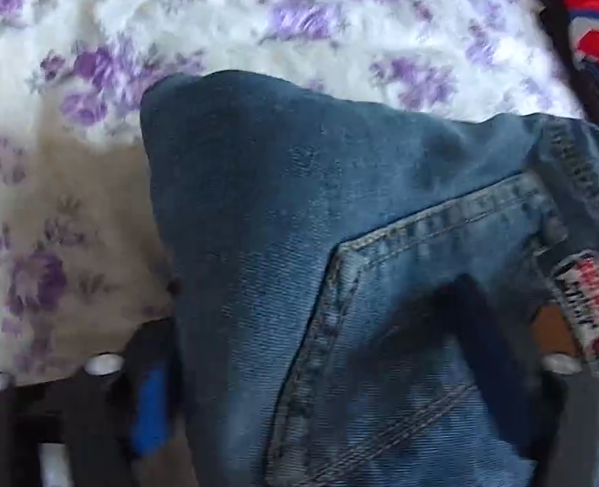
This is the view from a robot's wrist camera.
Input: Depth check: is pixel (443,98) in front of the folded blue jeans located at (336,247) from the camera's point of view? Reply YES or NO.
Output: NO
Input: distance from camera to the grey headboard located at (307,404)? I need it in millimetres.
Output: not in this picture
